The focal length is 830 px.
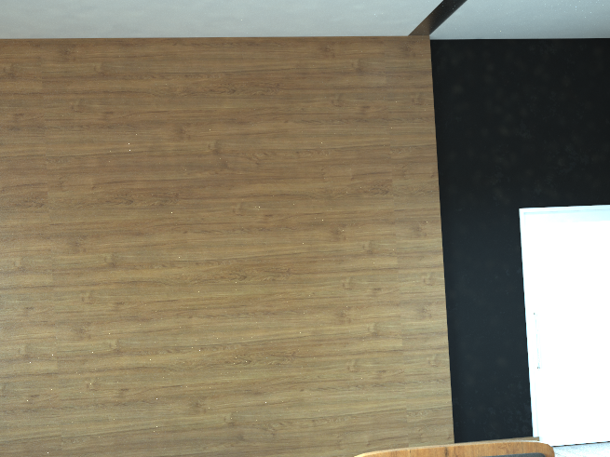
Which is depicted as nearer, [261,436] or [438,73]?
[261,436]

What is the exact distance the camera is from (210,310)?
6870 millimetres

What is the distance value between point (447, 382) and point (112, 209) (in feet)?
10.7

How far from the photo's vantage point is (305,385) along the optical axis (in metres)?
6.97

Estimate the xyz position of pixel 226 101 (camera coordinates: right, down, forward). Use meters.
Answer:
(-0.67, -1.07, 7.08)

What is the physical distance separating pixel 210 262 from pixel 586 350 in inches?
140

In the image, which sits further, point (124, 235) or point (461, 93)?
point (461, 93)

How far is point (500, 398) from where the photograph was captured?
7.43m

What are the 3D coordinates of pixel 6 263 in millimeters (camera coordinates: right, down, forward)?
(-2420, 283, 6562)

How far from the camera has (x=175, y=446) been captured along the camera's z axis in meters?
6.69

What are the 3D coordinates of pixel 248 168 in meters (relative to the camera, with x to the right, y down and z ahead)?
(-0.49, -0.51, 7.06)

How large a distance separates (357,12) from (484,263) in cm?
248

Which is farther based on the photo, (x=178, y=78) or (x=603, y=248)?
(x=603, y=248)

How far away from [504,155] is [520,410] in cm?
231

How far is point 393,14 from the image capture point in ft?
22.7

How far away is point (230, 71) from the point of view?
7.12m

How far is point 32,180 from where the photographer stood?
6672 mm

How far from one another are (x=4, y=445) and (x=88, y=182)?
2.25 meters

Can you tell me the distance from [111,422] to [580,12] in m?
5.19

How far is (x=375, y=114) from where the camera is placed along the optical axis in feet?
24.1

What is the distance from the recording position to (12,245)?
259 inches
